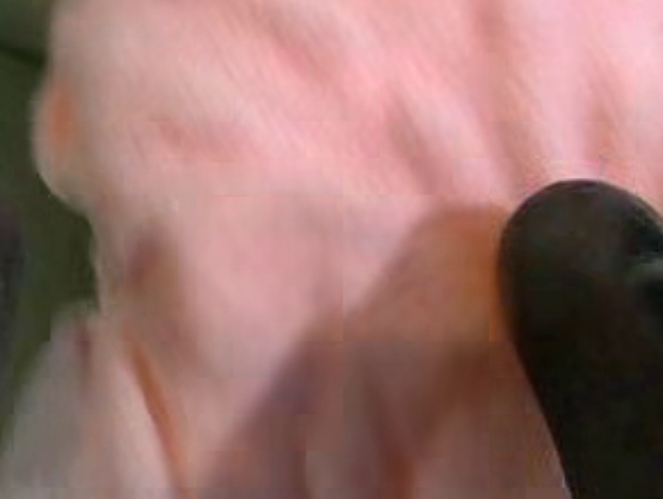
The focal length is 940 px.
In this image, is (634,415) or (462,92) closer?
(634,415)

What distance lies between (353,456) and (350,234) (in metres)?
0.02

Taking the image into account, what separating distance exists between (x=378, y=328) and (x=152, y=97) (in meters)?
0.04

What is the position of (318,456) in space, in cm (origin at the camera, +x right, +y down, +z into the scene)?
(-0.2, 2.2, 10.3)

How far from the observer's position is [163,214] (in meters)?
0.11

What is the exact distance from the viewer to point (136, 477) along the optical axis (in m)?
0.10

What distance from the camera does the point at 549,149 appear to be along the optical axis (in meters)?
0.12

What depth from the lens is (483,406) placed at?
106 millimetres

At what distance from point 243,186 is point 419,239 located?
2.1 cm

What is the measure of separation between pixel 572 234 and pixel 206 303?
0.04 meters

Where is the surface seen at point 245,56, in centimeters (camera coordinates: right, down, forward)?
(-1.0, -2.3, 11.1)

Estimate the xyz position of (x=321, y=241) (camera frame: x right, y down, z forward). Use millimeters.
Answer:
(-1, -1, 107)

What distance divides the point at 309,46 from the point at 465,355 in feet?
0.13

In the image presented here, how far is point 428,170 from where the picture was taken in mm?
112

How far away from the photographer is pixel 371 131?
111 millimetres

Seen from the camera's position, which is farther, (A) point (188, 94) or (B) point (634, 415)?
(A) point (188, 94)

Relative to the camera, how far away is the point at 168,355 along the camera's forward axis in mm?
103

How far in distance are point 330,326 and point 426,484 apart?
19 mm

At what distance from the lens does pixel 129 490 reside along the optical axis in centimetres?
10.2

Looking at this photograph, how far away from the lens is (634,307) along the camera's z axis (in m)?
0.08
